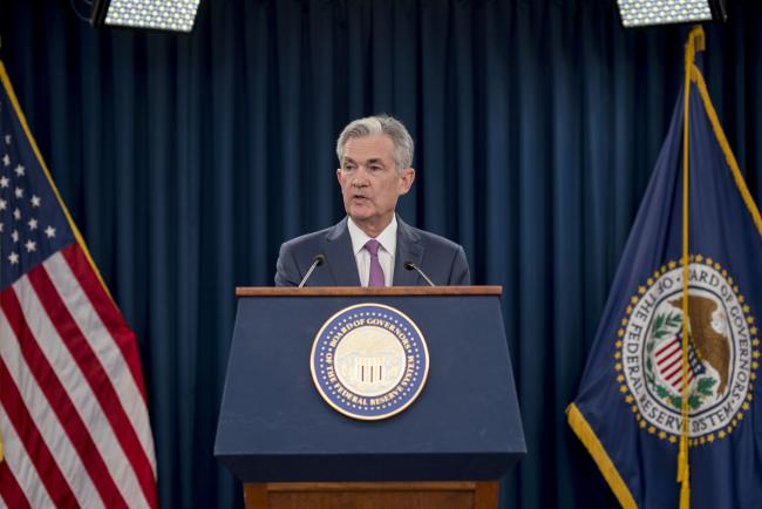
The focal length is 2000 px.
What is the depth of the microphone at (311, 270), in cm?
482.4
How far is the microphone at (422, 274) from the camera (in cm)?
496.1
